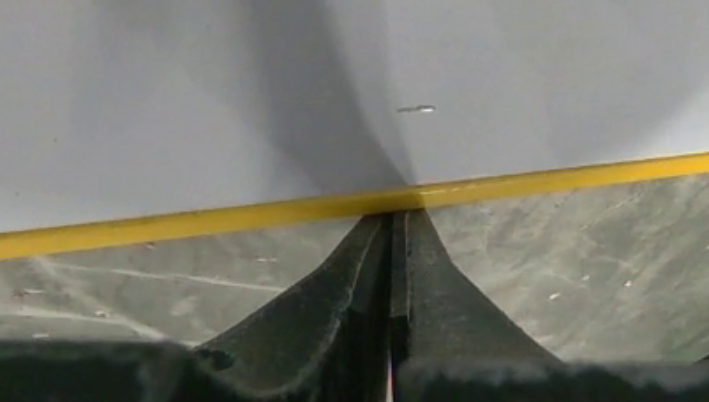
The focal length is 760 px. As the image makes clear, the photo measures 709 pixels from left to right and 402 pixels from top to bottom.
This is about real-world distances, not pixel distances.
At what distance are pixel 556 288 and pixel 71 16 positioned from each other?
0.484 ft

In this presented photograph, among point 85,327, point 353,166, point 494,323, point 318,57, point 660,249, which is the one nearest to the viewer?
point 494,323

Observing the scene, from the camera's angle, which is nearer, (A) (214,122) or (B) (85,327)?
(A) (214,122)

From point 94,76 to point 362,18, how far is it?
0.037 meters

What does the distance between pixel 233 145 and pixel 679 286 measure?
0.157m

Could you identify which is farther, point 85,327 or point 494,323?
point 85,327

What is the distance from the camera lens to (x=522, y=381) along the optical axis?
34 millimetres

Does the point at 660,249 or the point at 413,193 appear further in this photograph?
the point at 660,249

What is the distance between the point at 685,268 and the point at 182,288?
139 mm

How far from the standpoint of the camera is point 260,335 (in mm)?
84

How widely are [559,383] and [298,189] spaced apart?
0.107 meters

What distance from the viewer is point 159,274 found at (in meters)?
0.153

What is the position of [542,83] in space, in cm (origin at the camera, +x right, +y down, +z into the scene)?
(3.1, -2.0, 12.4)

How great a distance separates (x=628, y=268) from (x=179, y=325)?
0.116m

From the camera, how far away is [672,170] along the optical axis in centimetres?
15.9

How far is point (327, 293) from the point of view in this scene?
97mm

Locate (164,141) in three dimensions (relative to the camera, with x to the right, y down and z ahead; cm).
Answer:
(-2.9, -0.9, 12.1)

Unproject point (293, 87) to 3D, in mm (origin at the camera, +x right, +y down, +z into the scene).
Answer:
(-9, -17, 115)

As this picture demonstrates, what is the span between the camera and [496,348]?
0.079 meters

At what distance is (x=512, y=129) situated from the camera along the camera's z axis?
5.27 inches

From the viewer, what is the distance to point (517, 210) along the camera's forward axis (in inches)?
6.32

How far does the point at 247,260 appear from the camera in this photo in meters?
0.155

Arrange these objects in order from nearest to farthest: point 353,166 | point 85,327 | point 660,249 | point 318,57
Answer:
1. point 318,57
2. point 353,166
3. point 85,327
4. point 660,249
